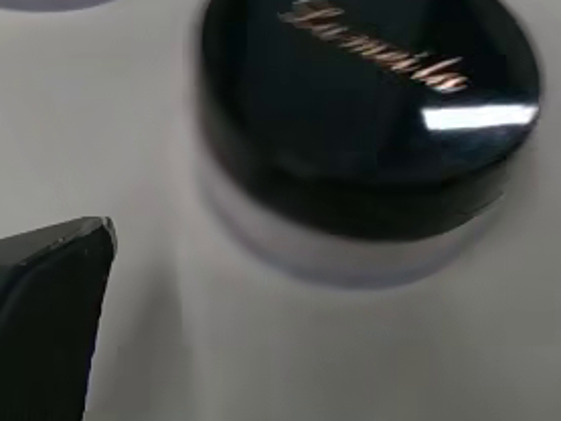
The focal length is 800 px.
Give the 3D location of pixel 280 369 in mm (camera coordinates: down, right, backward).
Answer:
(23, 0, -116)

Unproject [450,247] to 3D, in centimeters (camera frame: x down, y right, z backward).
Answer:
(0.5, 2.6, -12.2)

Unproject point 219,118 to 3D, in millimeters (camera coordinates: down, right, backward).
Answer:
(-13, -9, -114)

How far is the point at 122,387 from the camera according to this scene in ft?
0.37

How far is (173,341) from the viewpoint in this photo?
117 millimetres

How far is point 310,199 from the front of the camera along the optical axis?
113 mm

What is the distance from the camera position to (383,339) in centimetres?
11.9

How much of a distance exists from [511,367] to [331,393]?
27mm

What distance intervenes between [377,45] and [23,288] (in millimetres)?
65

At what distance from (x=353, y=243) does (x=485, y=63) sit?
0.109 feet

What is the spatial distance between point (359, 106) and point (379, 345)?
35 mm

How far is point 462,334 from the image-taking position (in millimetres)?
119

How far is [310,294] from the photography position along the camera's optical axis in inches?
4.80

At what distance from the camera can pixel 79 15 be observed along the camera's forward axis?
0.501 ft

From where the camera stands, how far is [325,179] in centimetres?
10.9

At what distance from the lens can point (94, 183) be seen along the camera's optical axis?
0.428ft
